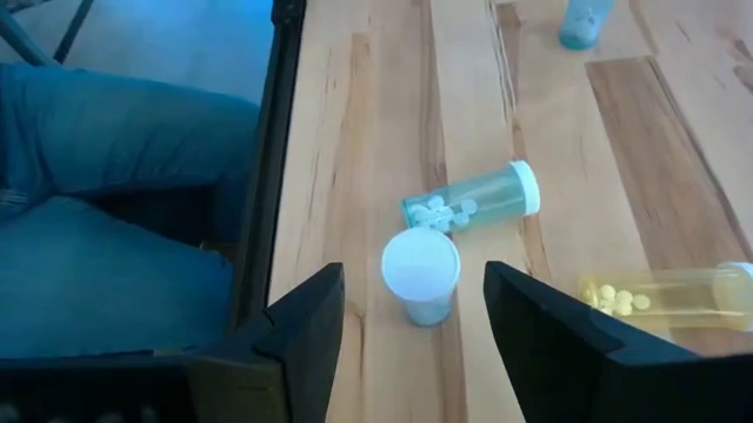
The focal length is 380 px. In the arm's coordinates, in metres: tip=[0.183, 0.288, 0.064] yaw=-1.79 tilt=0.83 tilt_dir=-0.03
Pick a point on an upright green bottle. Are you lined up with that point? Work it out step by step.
Upright green bottle: pixel (420, 274)
Spot straight below the gripper: (426, 291)
Offset right in the image ≈ -0.002 m
Offset up in the image ≈ 0.006 m
Image right, in the arm's axes = (cos(yaw), sin(yaw)) = (cos(-1.79), sin(-1.79)) = (-0.217, -0.976)
Image up, in the arm's axes = (-sin(yaw), cos(yaw)) = (0.976, -0.217)
Move = offset right × image right + offset up × image up = -0.002 × (-0.217, -0.976) + 0.006 × (0.976, -0.217) = (0.006, 0.001) m
Target = tip + move = (0.183, 0.288) + (0.006, 0.001) = (0.189, 0.289) m
Distance to move = √(0.006² + 0.001²) = 0.006 m
Lined up (within 0.02 m)? 0.006 < 0.02, so yes
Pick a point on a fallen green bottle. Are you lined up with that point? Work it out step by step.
Fallen green bottle: pixel (473, 196)
Spot straight below the gripper: (426, 291)
Offset right in the image ≈ 0.020 m
Offset up in the image ≈ 0.057 m
Image right, in the arm's axes = (cos(yaw), sin(yaw)) = (cos(-1.79), sin(-1.79)) = (-0.217, -0.976)
Image up, in the arm's axes = (-sin(yaw), cos(yaw)) = (0.976, -0.217)
Move = offset right × image right + offset up × image up = 0.020 × (-0.217, -0.976) + 0.057 × (0.976, -0.217) = (0.051, -0.032) m
Target = tip + move = (0.183, 0.288) + (0.051, -0.032) = (0.234, 0.256) m
Distance to move = √(0.051² + (-0.032)²) = 0.060 m
Lined up (within 0.02 m)? 0.060 ≥ 0.02, so no
